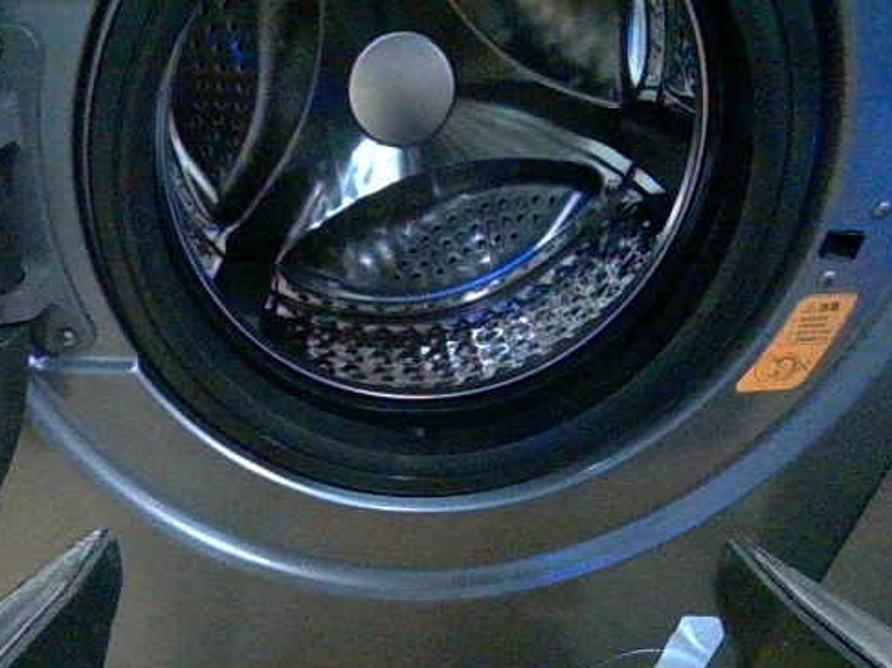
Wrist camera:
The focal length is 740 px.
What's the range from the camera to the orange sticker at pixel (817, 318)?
397 millimetres

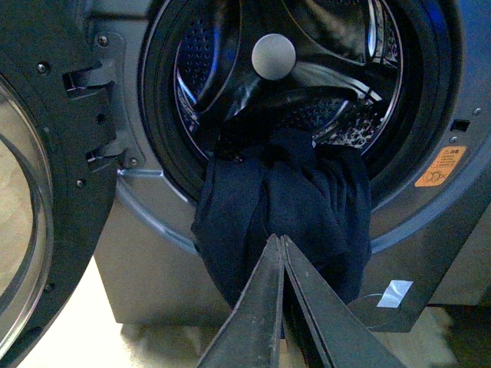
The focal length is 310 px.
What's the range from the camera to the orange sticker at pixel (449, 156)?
396 millimetres

